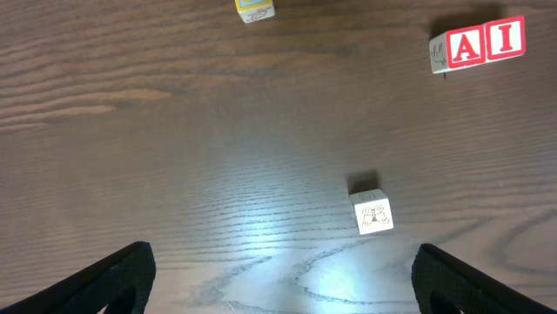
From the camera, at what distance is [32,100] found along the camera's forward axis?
28.5 centimetres

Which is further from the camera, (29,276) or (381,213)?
(29,276)

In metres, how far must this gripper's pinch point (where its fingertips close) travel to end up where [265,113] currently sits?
0.19

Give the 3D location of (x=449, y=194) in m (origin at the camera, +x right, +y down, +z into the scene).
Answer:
(0.164, 0.036, 0.273)

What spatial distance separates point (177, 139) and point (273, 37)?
5.35 inches

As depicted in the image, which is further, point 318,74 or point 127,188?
point 127,188

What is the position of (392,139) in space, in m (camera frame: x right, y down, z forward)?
(0.105, -0.017, 0.268)

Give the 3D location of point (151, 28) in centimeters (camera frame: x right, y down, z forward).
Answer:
(-12.2, -12.2, 26.6)

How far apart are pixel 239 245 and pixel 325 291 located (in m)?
0.10

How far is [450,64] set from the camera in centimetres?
22.4

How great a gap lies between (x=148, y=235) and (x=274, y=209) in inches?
5.49

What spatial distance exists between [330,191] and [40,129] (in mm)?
305

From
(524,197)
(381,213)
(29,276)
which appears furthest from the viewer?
(29,276)

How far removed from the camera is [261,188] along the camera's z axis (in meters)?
0.28

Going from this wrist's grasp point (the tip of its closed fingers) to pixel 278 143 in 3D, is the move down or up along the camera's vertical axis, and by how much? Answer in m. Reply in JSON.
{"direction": "up", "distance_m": 0.047}

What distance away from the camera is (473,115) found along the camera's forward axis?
260mm

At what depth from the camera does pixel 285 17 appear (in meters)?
0.26

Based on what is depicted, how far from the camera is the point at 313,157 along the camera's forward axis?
27.6cm

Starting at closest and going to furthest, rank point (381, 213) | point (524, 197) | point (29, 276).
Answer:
point (381, 213), point (524, 197), point (29, 276)

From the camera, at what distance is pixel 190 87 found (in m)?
0.27

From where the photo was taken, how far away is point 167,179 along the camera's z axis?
0.29 m

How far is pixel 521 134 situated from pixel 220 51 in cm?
29.1

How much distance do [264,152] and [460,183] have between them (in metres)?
0.19

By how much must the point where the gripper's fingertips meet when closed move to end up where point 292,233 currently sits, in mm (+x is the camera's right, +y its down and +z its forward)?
(13, 44, 195)

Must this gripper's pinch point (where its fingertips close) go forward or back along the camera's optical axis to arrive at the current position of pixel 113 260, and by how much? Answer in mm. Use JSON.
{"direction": "back", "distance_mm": 18}

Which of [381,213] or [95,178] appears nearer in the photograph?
[381,213]

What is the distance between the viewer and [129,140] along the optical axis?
0.28m
